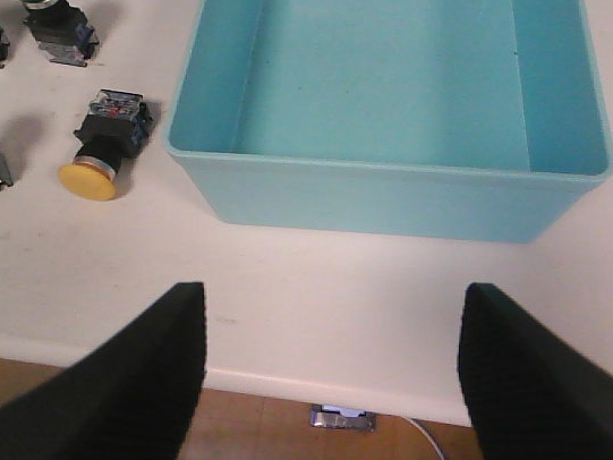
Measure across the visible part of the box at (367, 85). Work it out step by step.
Physical span ≈ 23.4 cm
Edges: (181, 85), (597, 85)
Apparent span = 597 − 181 = 416 px
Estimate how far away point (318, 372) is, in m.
0.341
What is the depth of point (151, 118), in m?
0.429
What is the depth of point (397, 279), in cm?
36.9
